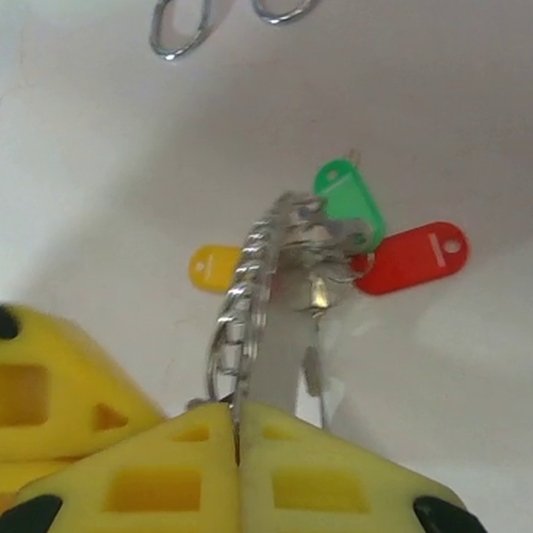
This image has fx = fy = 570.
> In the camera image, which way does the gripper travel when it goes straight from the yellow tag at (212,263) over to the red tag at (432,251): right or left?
right
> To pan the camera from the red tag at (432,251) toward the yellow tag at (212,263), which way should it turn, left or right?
left
